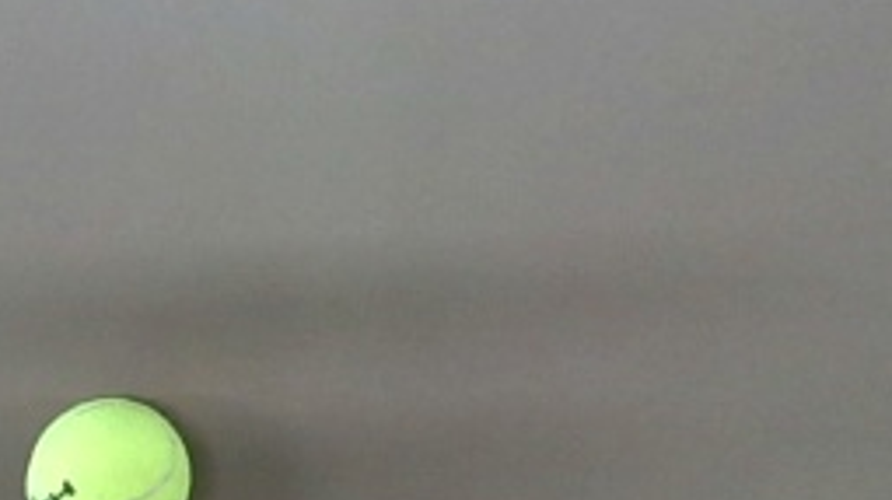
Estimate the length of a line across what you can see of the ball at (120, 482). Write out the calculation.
Physical size ≈ 6.6 cm
Edges: (26, 482), (190, 482)
Size in the image = 190 - 26 = 164 px
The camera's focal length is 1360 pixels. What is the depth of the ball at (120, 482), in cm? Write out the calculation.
Depth = focal length · physical size / size in the image = 1360 · 6.6 / 164 = 54.7 cm
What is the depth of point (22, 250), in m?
0.580
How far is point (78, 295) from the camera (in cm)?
58.3
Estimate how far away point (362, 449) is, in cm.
59.2
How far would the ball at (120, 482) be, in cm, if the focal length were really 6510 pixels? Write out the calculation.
Depth = focal length · physical size / size in the image = 6510 · 6.6 / 164 = 262.0 cm
